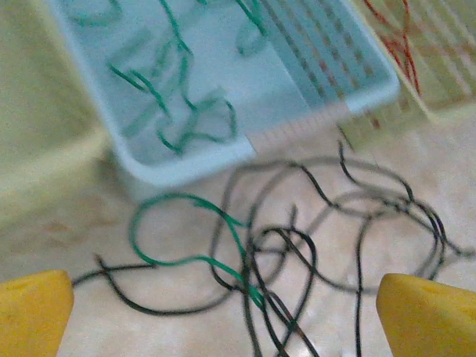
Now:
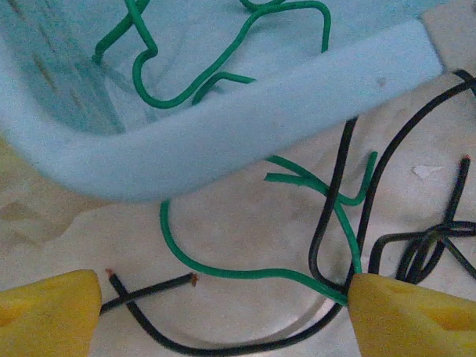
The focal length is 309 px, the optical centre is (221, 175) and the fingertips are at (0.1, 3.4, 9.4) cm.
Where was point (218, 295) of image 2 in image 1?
[159, 276]
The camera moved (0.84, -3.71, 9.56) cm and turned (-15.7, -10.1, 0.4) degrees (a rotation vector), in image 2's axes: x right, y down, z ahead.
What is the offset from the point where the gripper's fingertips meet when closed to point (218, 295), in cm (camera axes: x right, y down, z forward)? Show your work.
Same point in image 1: (159, 276)
Lens distortion: small
Corrected for the turn = (159, 276) rotated by (15.7, 10.1, -0.4) degrees = (217, 187)
Disparity in y = 187 − 295 = -108 px
Pixels from centre = 187 − 175 = 12 px
Depth = (focal length × move down − pixels from centre × move ahead) / disparity = (309 × (-3.71) − 12 × 9.56) / (-108) = (-1146.39 − 114.72) / (-108) = -1261.11 / (-108) = 11.7 cm
Right of the camera = (x − centre x) × depth / focal length = (218 − 221) × 11.7 / 309 = -0.1 cm
Down from the camera = (y − centre y) × depth / focal length = (295 − 175) × 11.7 / 309 = 4.5 cm
From the fingertips = (right, down, depth) − fingertips = (-0.1, 4.5, 11.7) − (0.1, 3.4, 9.4) = (-0.2, 1.1, 2.3) cm
Is that point where the fingertips would close? no
